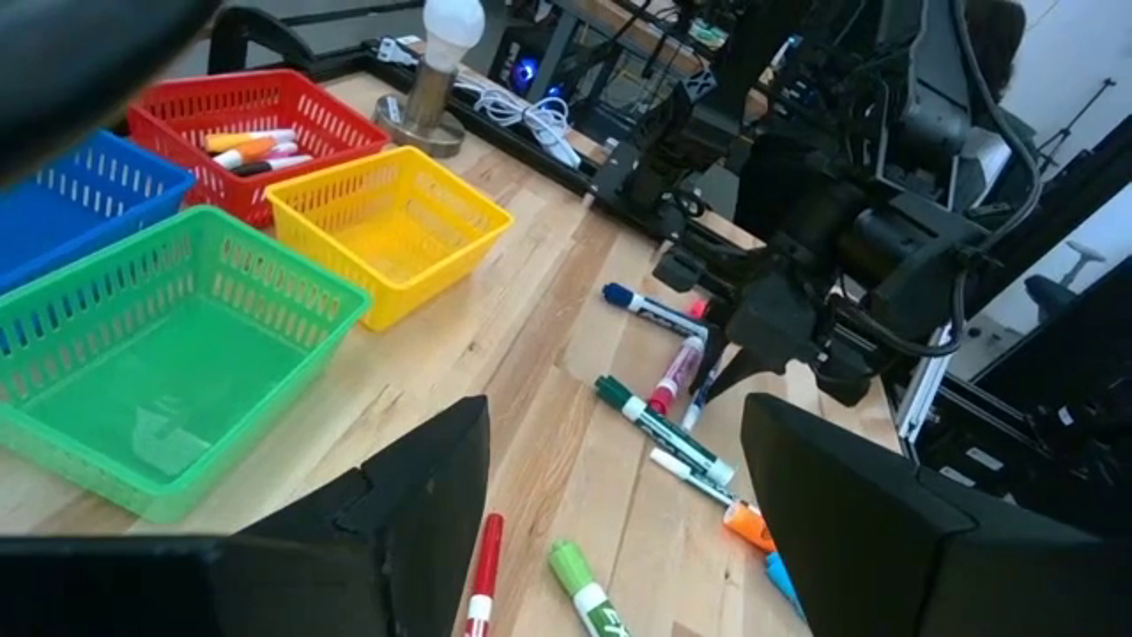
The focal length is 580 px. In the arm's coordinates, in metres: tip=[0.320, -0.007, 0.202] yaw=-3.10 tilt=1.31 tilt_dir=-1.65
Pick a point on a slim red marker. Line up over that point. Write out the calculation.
Slim red marker: pixel (481, 591)
Spot straight below the gripper: below the picture
Offset right in the picture ≈ 0.027 m
Offset up in the picture ≈ 0.073 m
Picture right, in the arm's axes = (cos(yaw), sin(yaw)) = (cos(-3.10), sin(-3.10)) = (-0.999, -0.042)
Picture up, in the arm's axes = (-sin(yaw), cos(yaw)) = (0.042, -0.999)
Move = offset right · picture right + offset up · picture up = 0.027 · (-0.999, -0.042) + 0.073 · (0.042, -0.999) = (-0.024, -0.074) m
New position = tip + move = (0.320, -0.007) + (-0.024, -0.074) = (0.296, -0.081) m
Length of the move = √((-0.024)² + (-0.074)²) = 0.078 m
Lined up before moving (within 0.02 m)? 0.078 ≥ 0.02, so no
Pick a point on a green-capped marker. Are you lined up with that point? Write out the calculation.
Green-capped marker: pixel (568, 556)
Spot straight below the gripper: below the picture
Offset right in the picture ≈ 0.072 m
Offset up in the picture ≈ 0.100 m
Picture right, in the arm's axes = (cos(yaw), sin(yaw)) = (cos(-3.10), sin(-3.10)) = (-0.999, -0.042)
Picture up, in the arm's axes = (-sin(yaw), cos(yaw)) = (0.042, -0.999)
Move = offset right · picture right + offset up · picture up = 0.072 · (-0.999, -0.042) + 0.100 · (0.042, -0.999) = (-0.068, -0.103) m
New position = tip + move = (0.320, -0.007) + (-0.068, -0.103) = (0.252, -0.110) m
Length of the move = √((-0.068)² + (-0.103)²) = 0.123 m
Lined up (within 0.02 m)? 0.123 ≥ 0.02, so no
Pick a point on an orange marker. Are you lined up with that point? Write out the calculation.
Orange marker: pixel (745, 521)
Spot straight below the gripper: below the picture
Offset right in the picture ≈ 0.208 m
Offset up in the picture ≈ 0.161 m
Picture right, in the arm's axes = (cos(yaw), sin(yaw)) = (cos(-3.10), sin(-3.10)) = (-0.999, -0.042)
Picture up, in the arm's axes = (-sin(yaw), cos(yaw)) = (0.042, -0.999)
Move = offset right · picture right + offset up · picture up = 0.208 · (-0.999, -0.042) + 0.161 · (0.042, -0.999) = (-0.201, -0.170) m
New position = tip + move = (0.320, -0.007) + (-0.201, -0.170) = (0.119, -0.177) m
Length of the move = √((-0.201)² + (-0.170)²) = 0.263 m
Lined up (within 0.02 m)? 0.263 ≥ 0.02, so no
